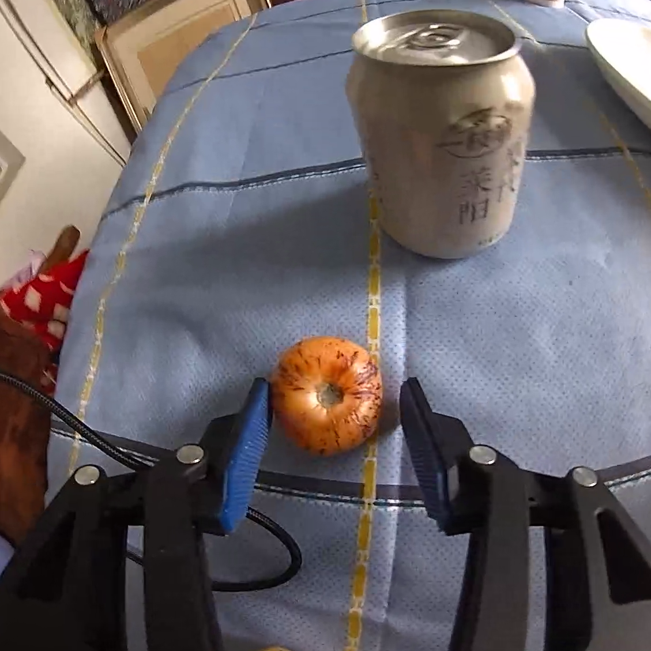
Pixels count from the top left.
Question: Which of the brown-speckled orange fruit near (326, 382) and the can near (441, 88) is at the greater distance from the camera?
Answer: The brown-speckled orange fruit.

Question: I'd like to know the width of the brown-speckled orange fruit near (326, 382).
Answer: 3.7 cm.

